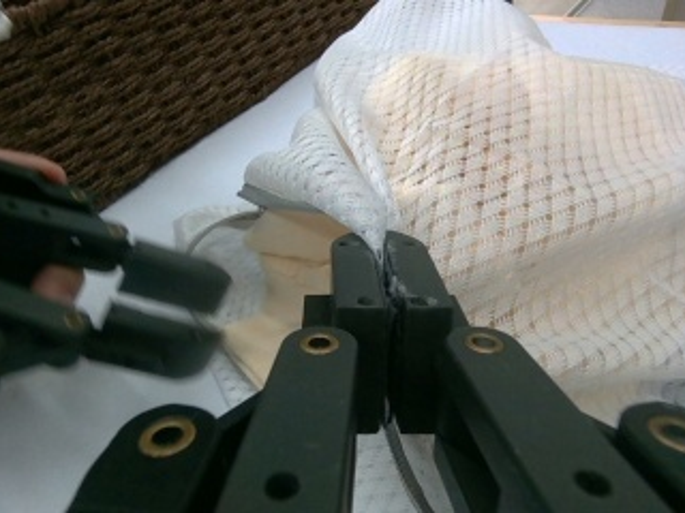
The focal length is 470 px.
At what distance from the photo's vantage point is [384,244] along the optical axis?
0.114 meters

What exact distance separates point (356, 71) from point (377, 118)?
0.091ft

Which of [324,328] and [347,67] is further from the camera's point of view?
[347,67]

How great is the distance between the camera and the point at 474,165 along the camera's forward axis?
158 mm

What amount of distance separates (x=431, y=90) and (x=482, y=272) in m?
0.079

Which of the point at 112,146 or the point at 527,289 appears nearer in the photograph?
the point at 527,289

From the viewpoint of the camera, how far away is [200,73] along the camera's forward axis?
1.118 ft

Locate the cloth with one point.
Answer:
[285,242]

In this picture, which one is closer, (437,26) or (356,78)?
(356,78)

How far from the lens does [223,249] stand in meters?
0.228

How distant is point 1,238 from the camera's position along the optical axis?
0.540 feet

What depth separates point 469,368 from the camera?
0.068 m

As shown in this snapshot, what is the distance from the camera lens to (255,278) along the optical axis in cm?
22.2

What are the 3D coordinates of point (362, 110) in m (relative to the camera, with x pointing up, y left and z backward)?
(0.054, -0.008, -0.172)

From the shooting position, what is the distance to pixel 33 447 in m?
0.204

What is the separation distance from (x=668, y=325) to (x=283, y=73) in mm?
343

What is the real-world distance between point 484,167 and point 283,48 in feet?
0.953

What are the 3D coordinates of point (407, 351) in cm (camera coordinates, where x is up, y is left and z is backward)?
(-1.7, -1.2, -8.2)
